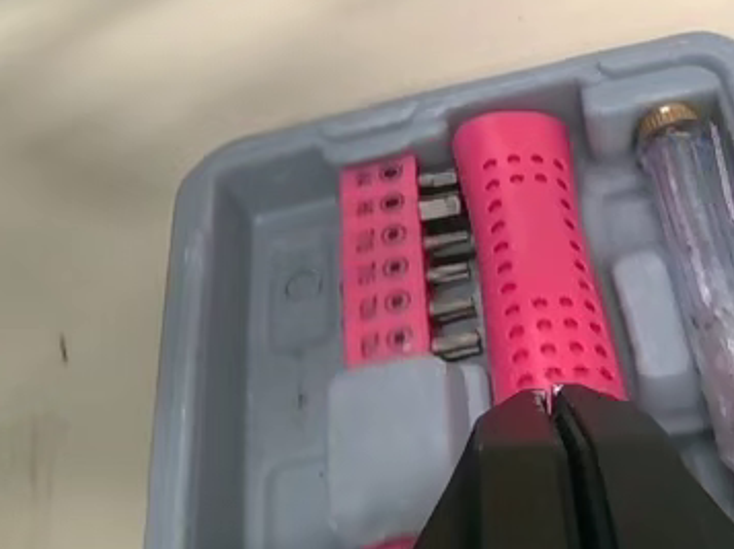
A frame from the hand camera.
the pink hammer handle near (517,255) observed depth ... 146 mm.
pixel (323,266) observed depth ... 184 mm.
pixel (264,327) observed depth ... 176 mm.
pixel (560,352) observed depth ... 132 mm.
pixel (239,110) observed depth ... 231 mm.
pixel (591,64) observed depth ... 170 mm.
